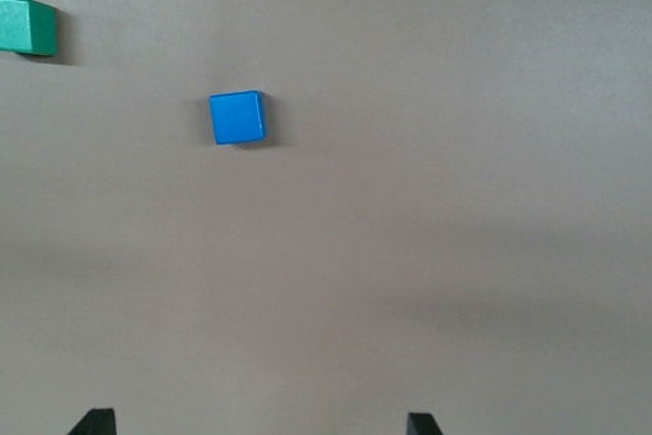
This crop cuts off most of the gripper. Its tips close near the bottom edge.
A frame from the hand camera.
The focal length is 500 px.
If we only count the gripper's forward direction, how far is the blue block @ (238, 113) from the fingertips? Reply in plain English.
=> Around 36.2 cm forward.
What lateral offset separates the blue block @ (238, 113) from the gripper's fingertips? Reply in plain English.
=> It comes to 4.9 cm left.
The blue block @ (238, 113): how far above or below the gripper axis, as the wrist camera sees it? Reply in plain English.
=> 15.2 cm up relative to the gripper axis.
